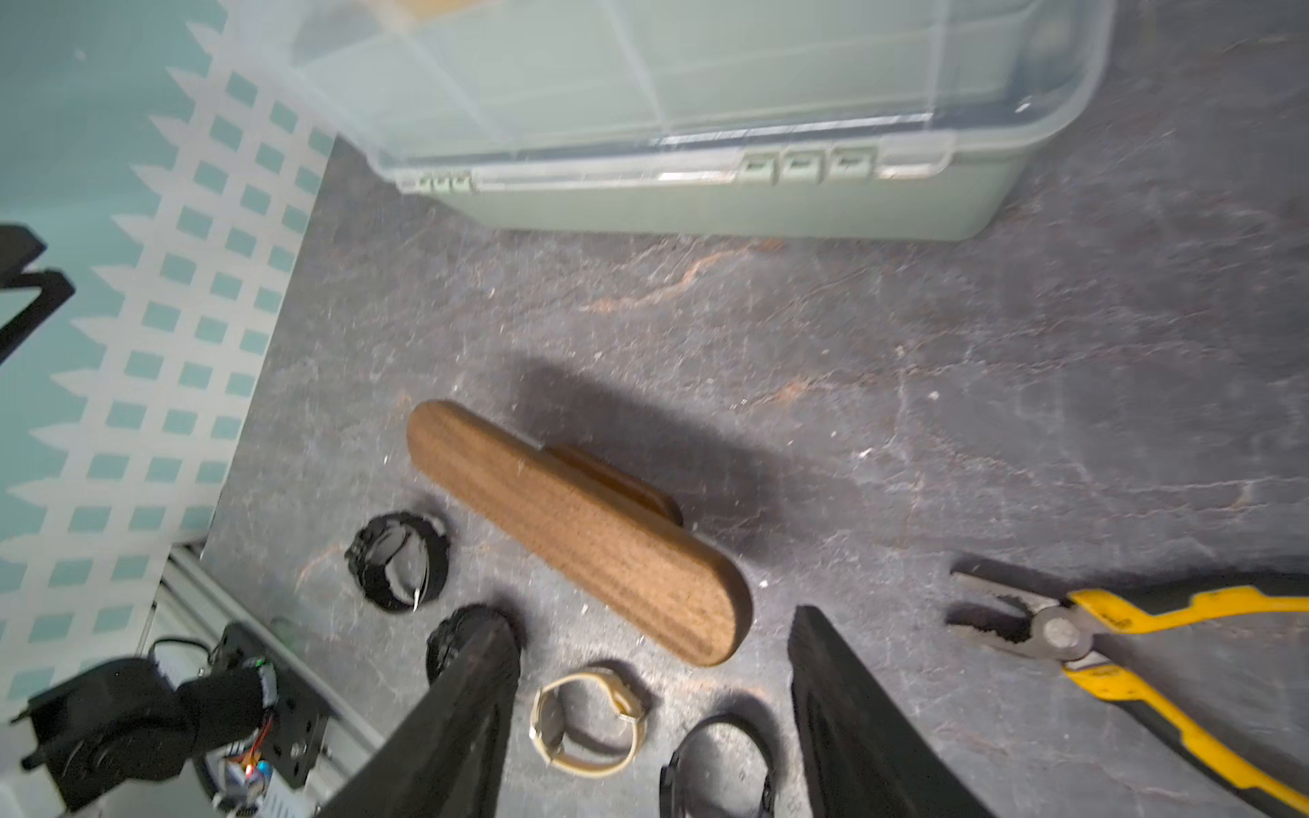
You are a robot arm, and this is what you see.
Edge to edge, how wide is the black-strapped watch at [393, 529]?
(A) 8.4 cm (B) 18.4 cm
A
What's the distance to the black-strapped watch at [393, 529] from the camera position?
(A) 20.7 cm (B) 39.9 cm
B
